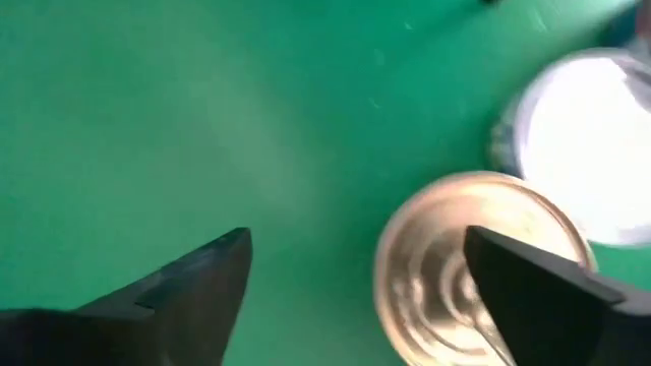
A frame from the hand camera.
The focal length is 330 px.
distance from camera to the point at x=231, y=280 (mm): 89
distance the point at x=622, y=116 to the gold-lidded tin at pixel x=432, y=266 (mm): 113
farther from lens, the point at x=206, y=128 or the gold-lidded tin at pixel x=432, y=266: point at x=206, y=128
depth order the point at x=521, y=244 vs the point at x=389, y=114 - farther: point at x=389, y=114
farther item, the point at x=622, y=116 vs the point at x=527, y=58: point at x=527, y=58
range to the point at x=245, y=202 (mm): 181
